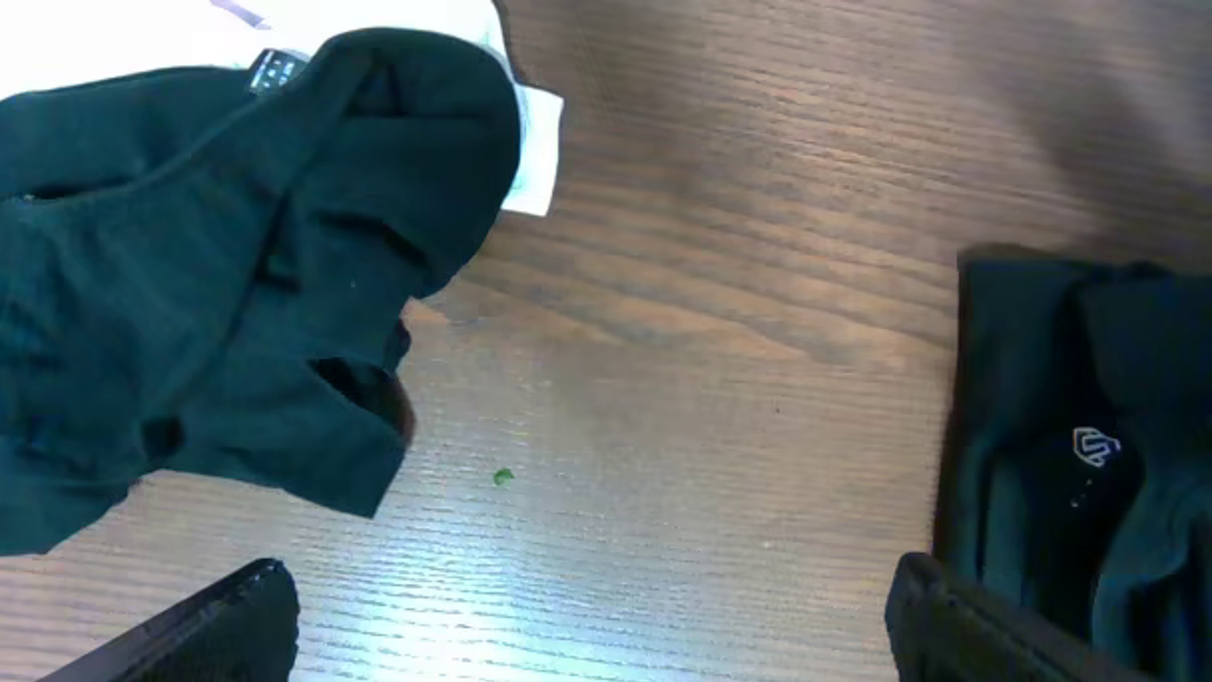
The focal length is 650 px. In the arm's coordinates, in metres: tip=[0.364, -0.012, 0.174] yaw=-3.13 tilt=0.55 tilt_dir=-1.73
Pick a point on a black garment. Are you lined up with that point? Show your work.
Black garment: pixel (200, 230)
Where the gripper would land: (531, 473)
Offset right in the image ≈ -0.117 m
Offset up in the image ≈ 0.087 m
Image right, in the arm's axes = (cos(yaw), sin(yaw)) = (cos(-3.13), sin(-3.13)) = (-1.000, -0.012)
Image up, in the arm's axes = (-sin(yaw), cos(yaw)) = (0.012, -1.000)
Move = offset right · image right + offset up · image up = -0.117 · (-1.000, -0.012) + 0.087 · (0.012, -1.000) = (0.118, -0.086) m
New position = tip + move = (0.364, -0.012) + (0.118, -0.086) = (0.482, -0.098) m
Length of the move = √(0.118² + (-0.086)²) = 0.146 m
Lined up (within 0.02 m)? 0.146 ≥ 0.02, so no
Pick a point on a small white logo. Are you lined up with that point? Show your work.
Small white logo: pixel (1095, 445)
Where the gripper would land: (531, 473)
Offset right in the image ≈ 0.232 m
Offset up in the image ≈ 0.014 m
Image right, in the arm's axes = (cos(yaw), sin(yaw)) = (cos(-3.13), sin(-3.13)) = (-1.000, -0.012)
Image up, in the arm's axes = (-sin(yaw), cos(yaw)) = (0.012, -1.000)
Move = offset right · image right + offset up · image up = 0.232 · (-1.000, -0.012) + 0.014 · (0.012, -1.000) = (-0.232, -0.017) m
New position = tip + move = (0.364, -0.012) + (-0.232, -0.017) = (0.132, -0.029) m
Length of the move = √((-0.232)² + (-0.017)²) = 0.233 m
Lined up (within 0.02 m)? 0.233 ≥ 0.02, so no
